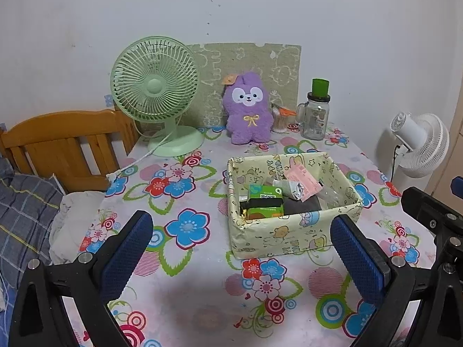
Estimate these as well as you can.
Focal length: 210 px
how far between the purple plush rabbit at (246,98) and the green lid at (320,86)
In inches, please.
About 8.7in
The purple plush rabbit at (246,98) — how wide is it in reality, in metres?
About 0.123m
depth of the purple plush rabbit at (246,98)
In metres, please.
About 0.613m
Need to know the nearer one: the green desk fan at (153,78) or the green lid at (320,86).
The green desk fan
